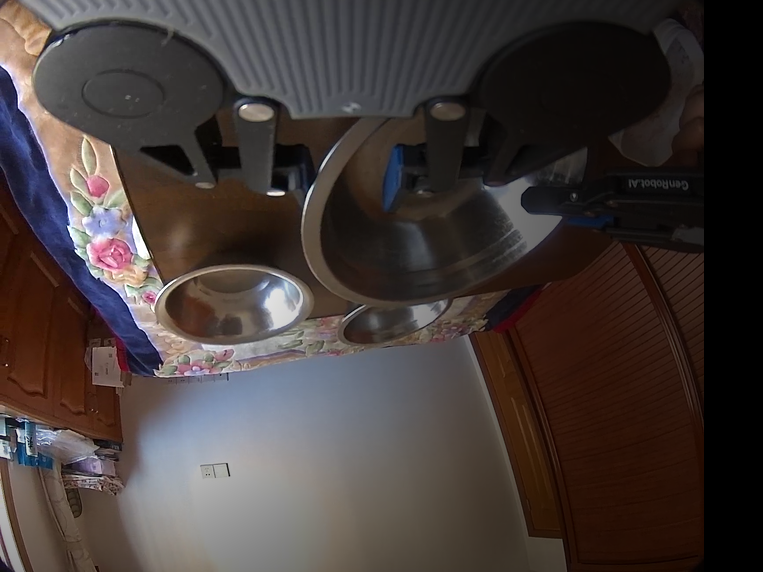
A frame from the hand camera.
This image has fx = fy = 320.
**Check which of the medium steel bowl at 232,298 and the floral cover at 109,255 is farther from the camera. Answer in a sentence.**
Looking at the medium steel bowl at 232,298 and the floral cover at 109,255, the one further back is the floral cover.

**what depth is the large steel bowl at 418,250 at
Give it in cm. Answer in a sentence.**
The range from the camera to the large steel bowl at 418,250 is 20.2 centimeters.

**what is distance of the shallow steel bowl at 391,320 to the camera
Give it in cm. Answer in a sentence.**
The shallow steel bowl at 391,320 is at a depth of 37.8 centimeters.

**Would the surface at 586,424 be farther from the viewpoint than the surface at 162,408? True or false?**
False

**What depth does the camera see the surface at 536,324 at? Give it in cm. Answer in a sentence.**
The distance between the lens and the surface at 536,324 is 118.3 centimeters.

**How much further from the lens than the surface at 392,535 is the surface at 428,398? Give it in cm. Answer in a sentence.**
From the camera, the surface at 428,398 is more distant than the surface at 392,535 by 55.4 centimeters.

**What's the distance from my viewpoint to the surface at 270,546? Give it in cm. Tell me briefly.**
The depth of the surface at 270,546 is 138.4 centimeters.

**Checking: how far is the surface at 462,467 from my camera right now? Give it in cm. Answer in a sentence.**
As far as I can tell, the surface at 462,467 is 188.3 centimeters from the camera.

